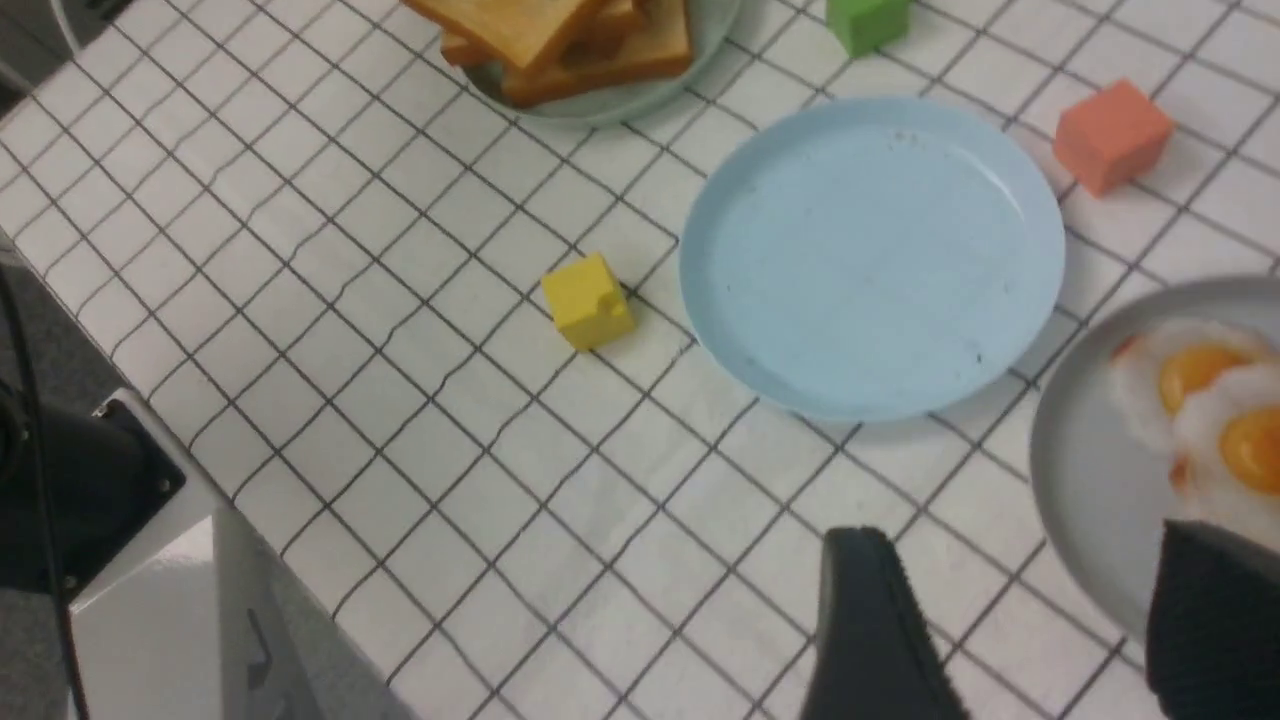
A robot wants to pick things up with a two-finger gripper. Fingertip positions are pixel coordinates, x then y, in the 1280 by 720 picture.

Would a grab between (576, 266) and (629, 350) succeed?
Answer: Yes

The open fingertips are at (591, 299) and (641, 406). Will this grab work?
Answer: No

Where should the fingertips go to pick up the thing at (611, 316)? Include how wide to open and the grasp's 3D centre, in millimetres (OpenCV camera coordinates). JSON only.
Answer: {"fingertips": [[547, 333], [643, 289]], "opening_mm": 57, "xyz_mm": [-35, -35, 490]}

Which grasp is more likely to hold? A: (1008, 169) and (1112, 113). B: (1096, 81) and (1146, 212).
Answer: B

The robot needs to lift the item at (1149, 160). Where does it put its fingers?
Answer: [[1043, 108], [1174, 195]]

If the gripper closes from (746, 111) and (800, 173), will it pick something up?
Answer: Yes

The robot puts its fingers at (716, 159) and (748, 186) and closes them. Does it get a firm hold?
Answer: Yes

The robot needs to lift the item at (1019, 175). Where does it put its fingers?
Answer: [[843, 155], [844, 78]]

